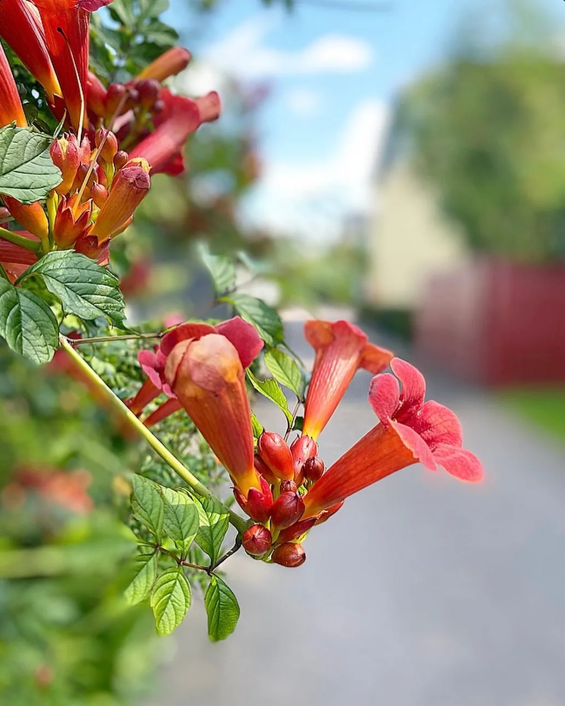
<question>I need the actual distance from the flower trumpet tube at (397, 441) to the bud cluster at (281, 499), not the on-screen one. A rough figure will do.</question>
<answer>49 mm</answer>
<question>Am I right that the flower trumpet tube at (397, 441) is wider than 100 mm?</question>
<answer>nope</answer>
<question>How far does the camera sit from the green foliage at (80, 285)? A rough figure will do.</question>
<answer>415 mm</answer>
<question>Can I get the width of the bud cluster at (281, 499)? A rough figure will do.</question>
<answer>40 mm</answer>
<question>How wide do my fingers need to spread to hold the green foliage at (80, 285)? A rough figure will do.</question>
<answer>21 mm</answer>
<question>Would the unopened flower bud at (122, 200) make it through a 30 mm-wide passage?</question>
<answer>yep</answer>
